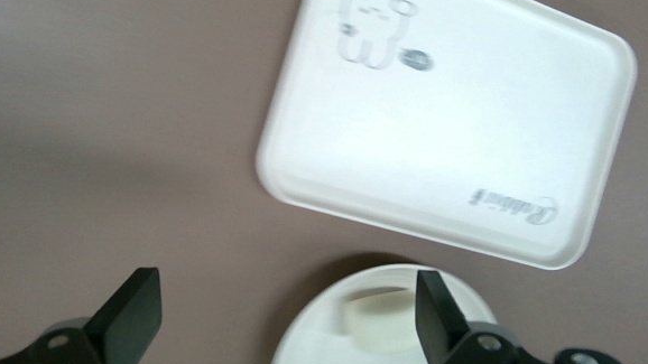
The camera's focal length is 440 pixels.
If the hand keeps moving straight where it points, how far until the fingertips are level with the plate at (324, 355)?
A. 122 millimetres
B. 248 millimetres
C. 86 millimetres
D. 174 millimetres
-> D
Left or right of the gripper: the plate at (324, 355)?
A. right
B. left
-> A
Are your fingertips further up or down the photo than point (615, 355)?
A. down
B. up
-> B
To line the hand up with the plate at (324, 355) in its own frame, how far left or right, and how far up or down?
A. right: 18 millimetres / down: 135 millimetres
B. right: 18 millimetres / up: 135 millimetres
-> A
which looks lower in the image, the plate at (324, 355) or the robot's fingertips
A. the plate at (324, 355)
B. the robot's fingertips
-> A
